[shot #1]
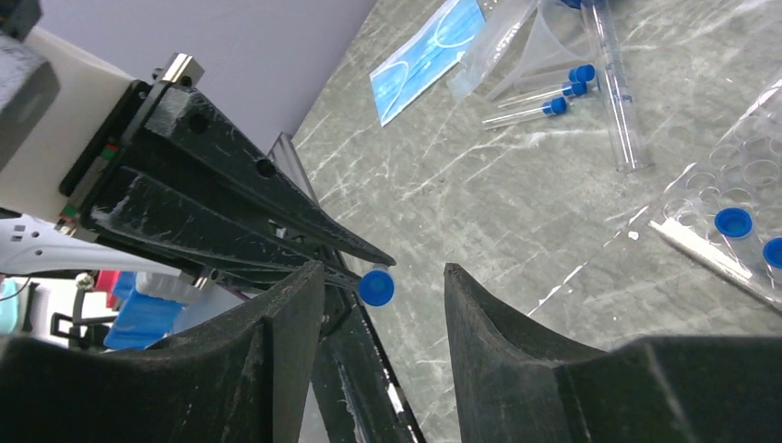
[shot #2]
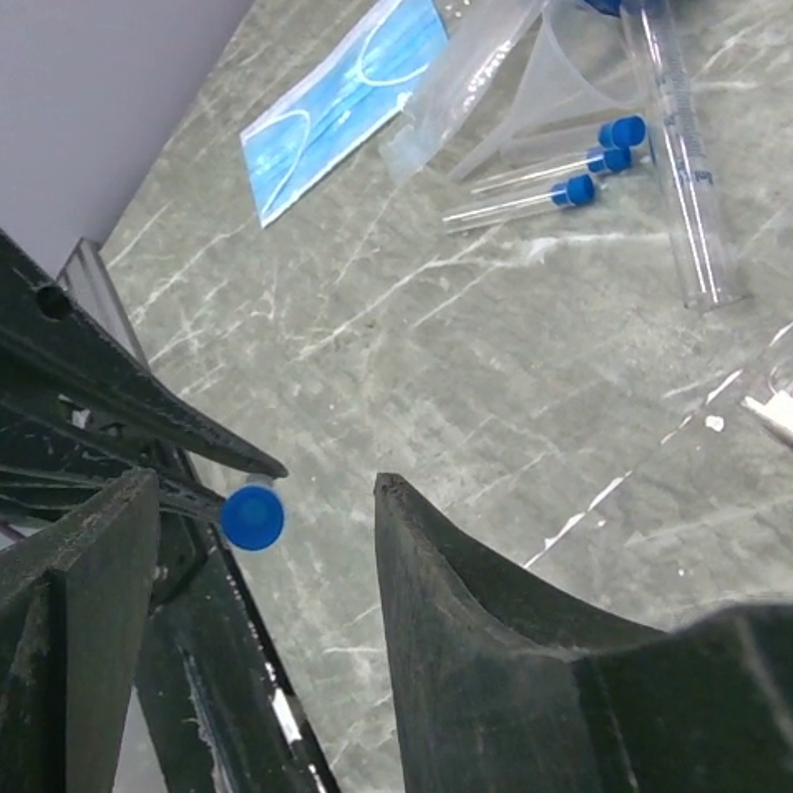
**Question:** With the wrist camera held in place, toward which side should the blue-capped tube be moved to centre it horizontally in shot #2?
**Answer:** Left.

